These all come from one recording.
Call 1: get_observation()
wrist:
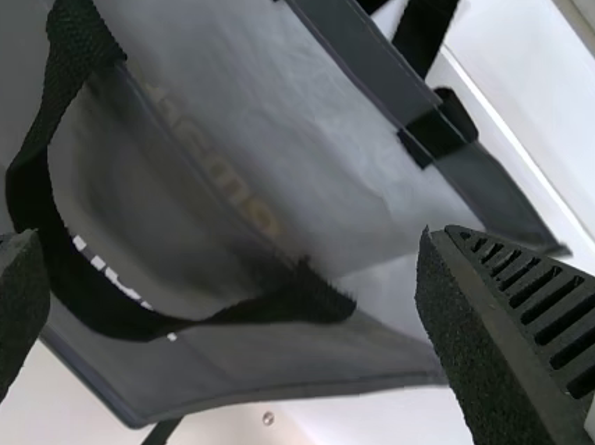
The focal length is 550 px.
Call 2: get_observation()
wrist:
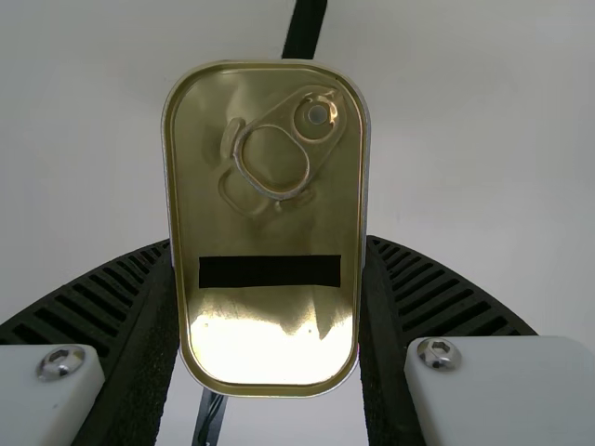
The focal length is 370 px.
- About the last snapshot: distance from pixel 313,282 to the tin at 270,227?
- 1.9 centimeters
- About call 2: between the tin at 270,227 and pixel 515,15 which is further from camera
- pixel 515,15
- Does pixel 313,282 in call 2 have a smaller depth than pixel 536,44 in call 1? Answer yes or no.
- yes
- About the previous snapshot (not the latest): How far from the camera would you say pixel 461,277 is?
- 9.8 centimeters
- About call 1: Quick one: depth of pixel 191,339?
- 34.7 centimeters
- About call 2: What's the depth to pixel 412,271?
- 9.6 centimeters
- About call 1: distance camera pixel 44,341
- 49.0 centimeters
